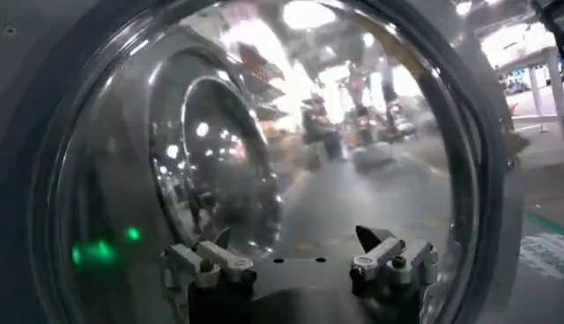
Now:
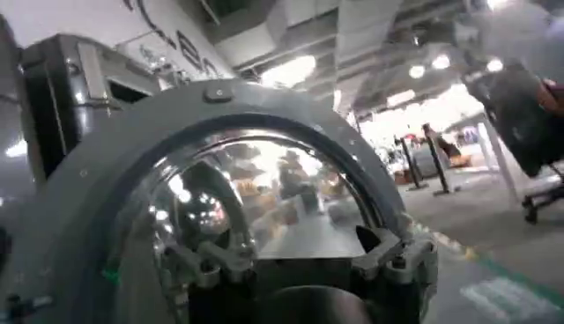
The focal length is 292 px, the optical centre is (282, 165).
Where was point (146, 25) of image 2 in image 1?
out of view
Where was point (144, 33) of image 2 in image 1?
out of view
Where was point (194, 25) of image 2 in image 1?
out of view
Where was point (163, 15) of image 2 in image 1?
out of view
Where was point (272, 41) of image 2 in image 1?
out of view
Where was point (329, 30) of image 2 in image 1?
out of view
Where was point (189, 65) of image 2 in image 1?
out of view
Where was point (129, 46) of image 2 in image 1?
out of view
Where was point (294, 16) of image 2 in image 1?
out of view
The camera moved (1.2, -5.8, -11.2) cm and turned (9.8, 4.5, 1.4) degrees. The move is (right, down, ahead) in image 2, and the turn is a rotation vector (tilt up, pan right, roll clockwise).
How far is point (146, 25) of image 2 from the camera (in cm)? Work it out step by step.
Match in image 1: out of view, so can't triangulate
Depth ~ 273.6 cm
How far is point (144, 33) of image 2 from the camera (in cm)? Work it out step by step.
Match in image 1: out of view, so can't triangulate
Depth ~ 258.9 cm
